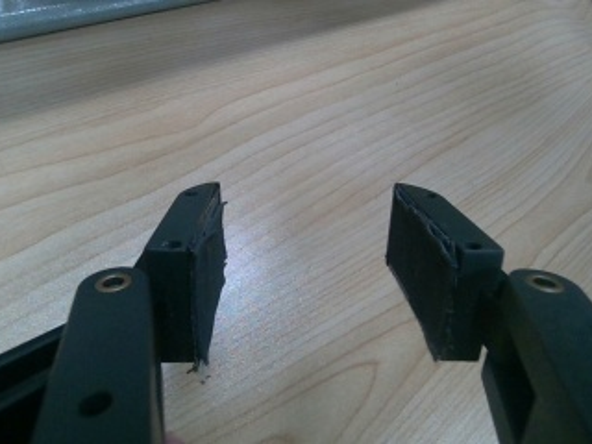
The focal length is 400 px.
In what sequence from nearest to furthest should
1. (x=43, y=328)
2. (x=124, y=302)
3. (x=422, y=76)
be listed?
(x=124, y=302), (x=43, y=328), (x=422, y=76)

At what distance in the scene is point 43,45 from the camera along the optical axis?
0.571 ft

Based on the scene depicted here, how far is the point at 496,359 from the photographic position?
7.6cm

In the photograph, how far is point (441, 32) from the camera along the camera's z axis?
27.1 cm

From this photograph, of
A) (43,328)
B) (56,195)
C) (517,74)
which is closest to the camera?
(43,328)

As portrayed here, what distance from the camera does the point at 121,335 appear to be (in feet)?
0.198

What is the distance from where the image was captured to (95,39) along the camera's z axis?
18.4cm

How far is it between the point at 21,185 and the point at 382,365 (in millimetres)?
145

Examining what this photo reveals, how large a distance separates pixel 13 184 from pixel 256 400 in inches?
4.50

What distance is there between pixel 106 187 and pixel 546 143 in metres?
0.238

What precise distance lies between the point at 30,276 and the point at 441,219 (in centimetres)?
12.5

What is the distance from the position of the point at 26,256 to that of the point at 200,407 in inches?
2.98

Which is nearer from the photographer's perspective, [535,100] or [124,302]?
[124,302]

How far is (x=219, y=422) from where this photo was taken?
4.72 inches

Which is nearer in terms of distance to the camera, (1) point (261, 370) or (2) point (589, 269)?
(1) point (261, 370)

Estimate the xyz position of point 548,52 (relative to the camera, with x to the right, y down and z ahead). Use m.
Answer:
(0.183, -0.123, 0.296)

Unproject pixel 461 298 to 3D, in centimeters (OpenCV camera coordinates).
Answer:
(3.3, 1.5, 8.2)

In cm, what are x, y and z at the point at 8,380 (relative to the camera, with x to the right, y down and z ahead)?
(-4.7, 2.6, 6.3)

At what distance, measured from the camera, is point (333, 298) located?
15.1 cm

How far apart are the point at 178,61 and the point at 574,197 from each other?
21.8cm

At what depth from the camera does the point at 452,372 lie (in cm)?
14.9

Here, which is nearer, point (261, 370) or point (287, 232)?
point (261, 370)

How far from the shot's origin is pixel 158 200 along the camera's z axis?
0.152 meters
